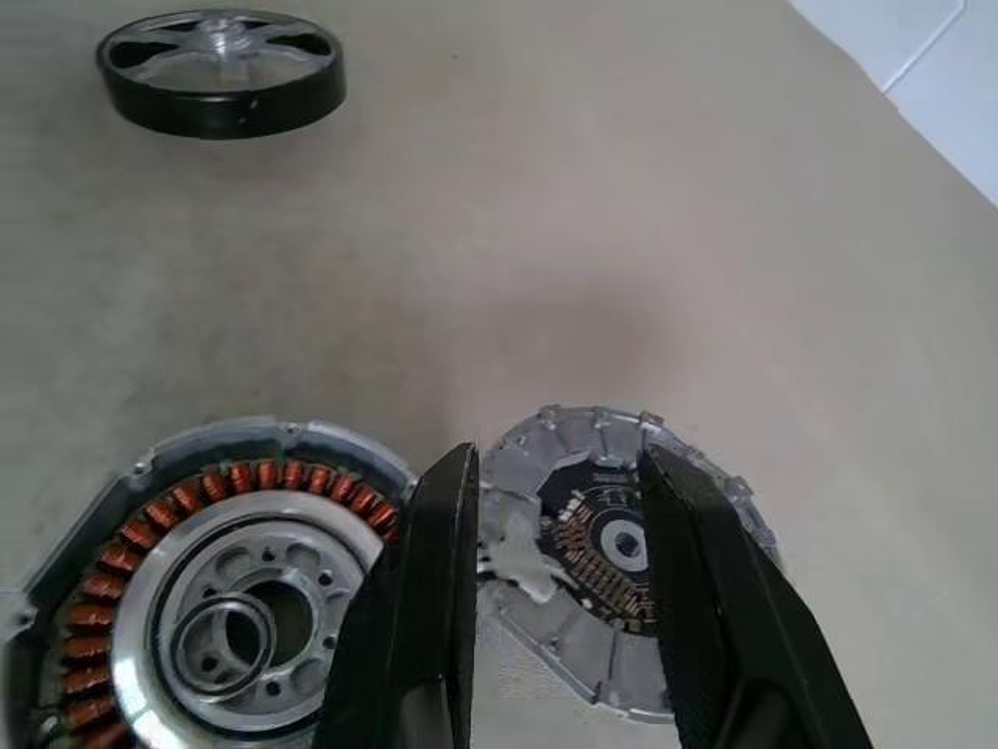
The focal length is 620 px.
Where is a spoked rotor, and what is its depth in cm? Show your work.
Position in the image: (219, 72)
Endpoints: (105, 81), (343, 67)
Apparent span = sqrt((343 - 105)**2 + (81 - 67)**2) = 238 px
Real span ~ 8.0 cm
Depth = focal length * real span / apparent span = 620 * 8.0 / 238 = 20.8 cm
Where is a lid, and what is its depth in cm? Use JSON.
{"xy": [626, 593], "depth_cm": 14.7}
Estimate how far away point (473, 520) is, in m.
0.091
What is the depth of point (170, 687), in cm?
11.3
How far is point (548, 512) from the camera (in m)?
0.160
